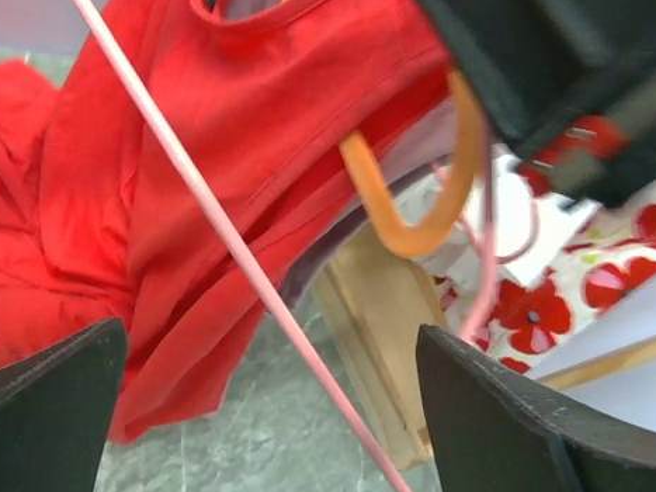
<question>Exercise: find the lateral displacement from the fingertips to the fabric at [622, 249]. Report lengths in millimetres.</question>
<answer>Something like 251 mm to the right.</answer>
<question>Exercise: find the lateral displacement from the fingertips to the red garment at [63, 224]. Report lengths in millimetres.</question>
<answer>Something like 208 mm to the left.</answer>
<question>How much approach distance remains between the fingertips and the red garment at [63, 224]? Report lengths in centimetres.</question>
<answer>Close to 27.1 cm.</answer>
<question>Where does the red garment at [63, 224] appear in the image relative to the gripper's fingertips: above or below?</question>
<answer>The red garment at [63, 224] appears above the gripper's fingertips in the image.</answer>
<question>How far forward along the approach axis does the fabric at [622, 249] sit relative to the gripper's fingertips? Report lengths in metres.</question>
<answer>I'd say 0.193 m.</answer>
